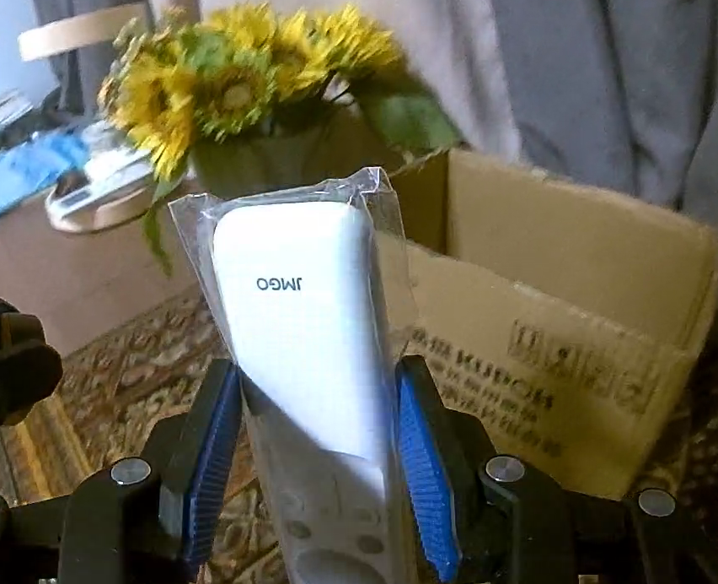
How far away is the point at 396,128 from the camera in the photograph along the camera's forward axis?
1.432 ft

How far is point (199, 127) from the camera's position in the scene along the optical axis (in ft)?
1.17

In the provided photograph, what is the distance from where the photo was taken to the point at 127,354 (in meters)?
0.43

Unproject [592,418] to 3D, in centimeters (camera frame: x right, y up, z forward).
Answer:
(12.4, -6.8, 25.0)

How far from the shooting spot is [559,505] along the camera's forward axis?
0.232 ft

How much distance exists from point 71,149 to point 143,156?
0.26 m

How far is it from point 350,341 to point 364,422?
0.02 m

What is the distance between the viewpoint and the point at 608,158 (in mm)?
378

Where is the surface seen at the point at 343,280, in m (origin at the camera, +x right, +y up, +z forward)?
(-0.003, 0.002, 0.097)

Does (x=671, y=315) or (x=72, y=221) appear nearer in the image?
(x=671, y=315)

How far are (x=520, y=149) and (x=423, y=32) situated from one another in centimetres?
15.8

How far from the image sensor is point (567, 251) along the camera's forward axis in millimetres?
376

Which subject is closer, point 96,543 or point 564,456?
point 96,543

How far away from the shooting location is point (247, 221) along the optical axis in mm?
101

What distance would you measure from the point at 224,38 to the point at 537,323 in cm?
32.4

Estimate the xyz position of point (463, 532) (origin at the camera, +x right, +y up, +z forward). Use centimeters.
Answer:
(1.6, -3.6, 7.2)

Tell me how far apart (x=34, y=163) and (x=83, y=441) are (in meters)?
0.66

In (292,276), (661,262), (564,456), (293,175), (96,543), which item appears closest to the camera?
(96,543)

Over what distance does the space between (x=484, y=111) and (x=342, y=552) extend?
44.7 cm

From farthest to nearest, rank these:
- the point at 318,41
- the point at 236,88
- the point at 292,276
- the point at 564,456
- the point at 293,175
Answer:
the point at 293,175 > the point at 318,41 > the point at 236,88 > the point at 564,456 > the point at 292,276

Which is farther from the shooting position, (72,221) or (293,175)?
(72,221)

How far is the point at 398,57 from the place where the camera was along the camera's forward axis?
45.5 cm

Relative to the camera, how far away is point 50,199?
0.66 m
